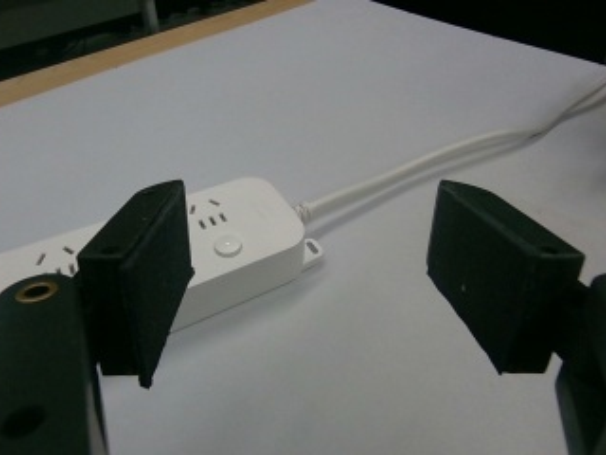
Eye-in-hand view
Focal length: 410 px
What is the distance between the camera and the power strip at (222, 249)? Answer in a sentence. Answer: I'd estimate 22.2 centimeters.
I'm wondering how far the power strip at (222, 249) is from the spot at (508, 143). Tell me briefly. Answer: About 28.5 centimeters apart.
Looking at this photo, what's the depth of the spot at (65, 175)? Tell me briefly. Answer: Close to 31.0 centimeters.
What's the depth to the spot at (531, 245)? Tell me briefly. Answer: Looks like 8.0 centimeters.
Which sits closer to the camera, the spot at (285, 217) or the spot at (468, 203), in this frame? Answer in a sentence. Answer: That's the spot at (468, 203).
What depth does the camera see the spot at (196, 61) at? Answer in a sentence. Answer: It's roughly 46.7 centimeters from the lens.
depth from camera for the spot at (508, 143)
Tell me briefly. Answer: About 37.3 centimeters.
